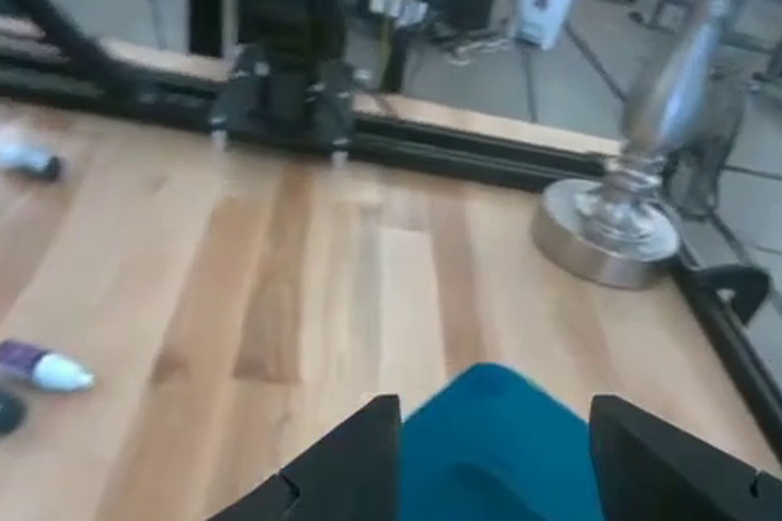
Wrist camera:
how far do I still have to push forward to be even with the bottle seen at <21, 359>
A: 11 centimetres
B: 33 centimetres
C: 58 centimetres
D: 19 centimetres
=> D
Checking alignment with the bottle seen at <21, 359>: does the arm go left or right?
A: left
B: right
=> A
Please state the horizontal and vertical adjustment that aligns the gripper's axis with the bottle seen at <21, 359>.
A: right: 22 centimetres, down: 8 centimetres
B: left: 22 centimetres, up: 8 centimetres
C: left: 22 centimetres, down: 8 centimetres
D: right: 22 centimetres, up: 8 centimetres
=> C
